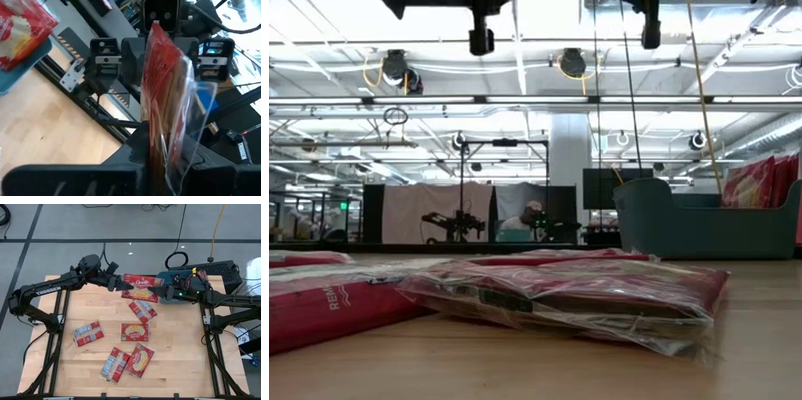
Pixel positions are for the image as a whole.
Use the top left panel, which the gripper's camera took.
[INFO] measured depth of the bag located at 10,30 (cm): 41.9
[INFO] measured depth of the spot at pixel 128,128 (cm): 80.8
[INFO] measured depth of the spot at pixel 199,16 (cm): 27.3
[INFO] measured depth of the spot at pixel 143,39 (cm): 21.8
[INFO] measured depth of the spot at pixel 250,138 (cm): 207.7
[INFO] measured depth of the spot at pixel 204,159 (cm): 5.9
